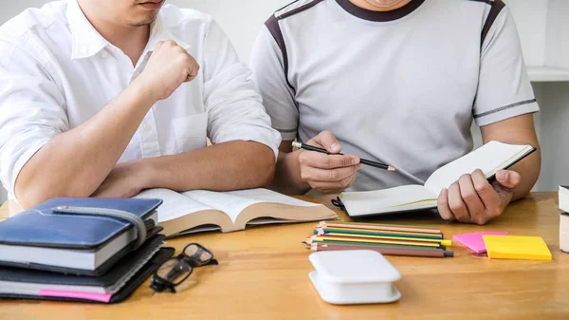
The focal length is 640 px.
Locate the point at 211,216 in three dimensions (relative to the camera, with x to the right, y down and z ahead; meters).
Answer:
(-0.13, 0.10, 1.12)

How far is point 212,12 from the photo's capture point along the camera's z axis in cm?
280

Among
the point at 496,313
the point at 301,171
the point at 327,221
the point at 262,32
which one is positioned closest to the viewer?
the point at 496,313

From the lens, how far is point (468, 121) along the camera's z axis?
1713 mm

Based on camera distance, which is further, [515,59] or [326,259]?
[515,59]

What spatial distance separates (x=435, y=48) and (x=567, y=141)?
1.47 metres

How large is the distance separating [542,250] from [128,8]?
96cm

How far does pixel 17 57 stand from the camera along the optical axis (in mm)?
1352

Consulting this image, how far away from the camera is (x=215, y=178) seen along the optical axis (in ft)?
4.41

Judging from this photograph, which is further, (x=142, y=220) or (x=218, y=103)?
(x=218, y=103)

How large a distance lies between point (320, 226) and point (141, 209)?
0.34 meters

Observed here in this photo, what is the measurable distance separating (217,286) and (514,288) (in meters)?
0.41

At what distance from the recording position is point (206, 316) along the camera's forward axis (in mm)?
781

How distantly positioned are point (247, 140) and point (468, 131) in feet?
2.17

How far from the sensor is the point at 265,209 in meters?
1.18

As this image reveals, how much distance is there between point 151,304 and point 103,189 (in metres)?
0.49

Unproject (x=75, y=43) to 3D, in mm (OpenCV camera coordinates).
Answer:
(-468, -261, 1424)

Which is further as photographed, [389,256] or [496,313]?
[389,256]

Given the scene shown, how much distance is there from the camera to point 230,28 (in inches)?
111

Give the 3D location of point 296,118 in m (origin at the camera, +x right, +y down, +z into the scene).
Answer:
(0.03, -0.12, 1.76)

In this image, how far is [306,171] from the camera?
1.41 metres

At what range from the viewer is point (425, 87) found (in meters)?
1.66

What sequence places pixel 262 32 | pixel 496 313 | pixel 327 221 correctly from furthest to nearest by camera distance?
pixel 262 32
pixel 327 221
pixel 496 313
